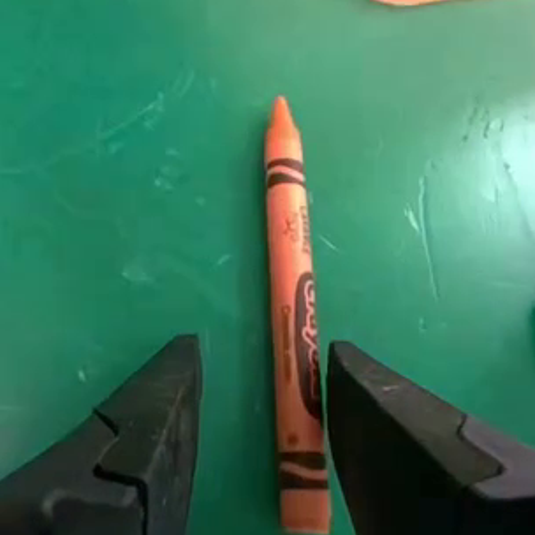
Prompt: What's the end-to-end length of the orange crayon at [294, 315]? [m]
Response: 0.085 meters

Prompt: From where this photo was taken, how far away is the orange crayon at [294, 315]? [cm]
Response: 10.4 centimeters

